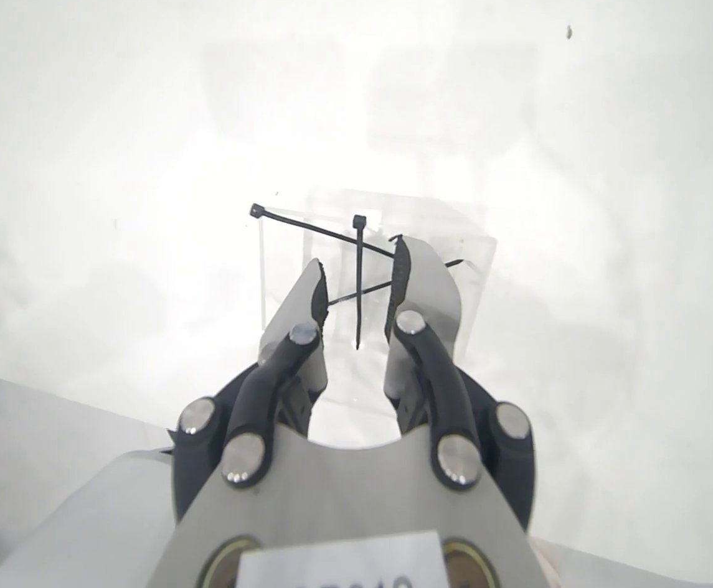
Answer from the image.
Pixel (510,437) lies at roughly 7.0cm from the camera.
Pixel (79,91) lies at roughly 15.2cm from the camera.
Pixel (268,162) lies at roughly 14.4cm from the camera.
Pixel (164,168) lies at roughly 16.2cm from the camera.
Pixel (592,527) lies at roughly 18.4cm from the camera.
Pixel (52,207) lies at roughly 19.6cm from the camera.
